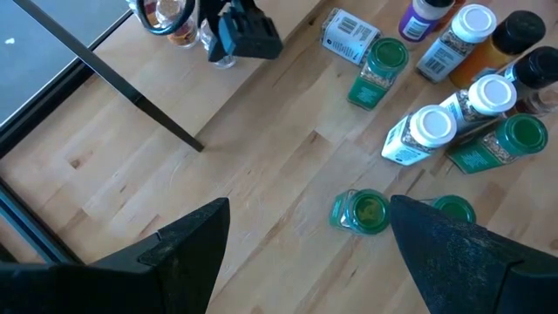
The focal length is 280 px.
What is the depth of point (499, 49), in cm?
33.8
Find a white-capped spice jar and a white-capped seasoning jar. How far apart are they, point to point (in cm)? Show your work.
White-capped spice jar: pixel (475, 105), depth: about 31.0 cm
White-capped seasoning jar: pixel (472, 27), depth: about 32.5 cm
Offset in the image plane: about 9.4 cm
Depth offset = 32.5 - 31.0 = 1.5 cm
Straight-line distance = sqrt(offset in the image plane^2 + depth offset^2) = sqrt(9.4^2 + 1.5^2) = 9.5 cm
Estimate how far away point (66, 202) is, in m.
0.393
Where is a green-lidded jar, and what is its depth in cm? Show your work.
Position in the image: (388, 56)
Edges: (363, 66), (394, 80)
Apparent size = sqrt((394 - 363)^2 + (80 - 66)^2) = 34 px
Actual size: about 4.0 cm
Distance = focal length * actual size / apparent size = 280 * 4.0 / 34 = 32.9 cm
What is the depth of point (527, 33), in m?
0.310
